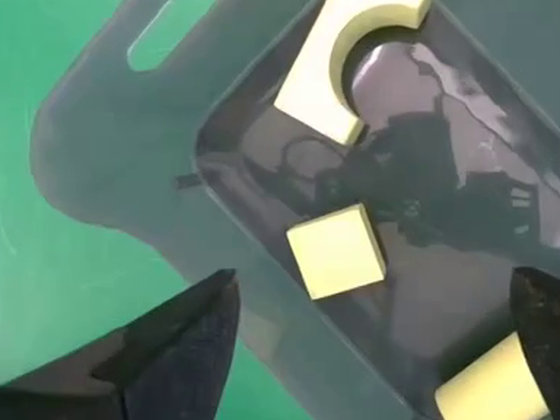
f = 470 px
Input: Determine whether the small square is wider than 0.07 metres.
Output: No.
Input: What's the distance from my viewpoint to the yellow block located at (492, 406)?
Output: 0.167 metres.
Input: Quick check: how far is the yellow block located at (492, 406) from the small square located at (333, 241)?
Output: 0.082 metres.
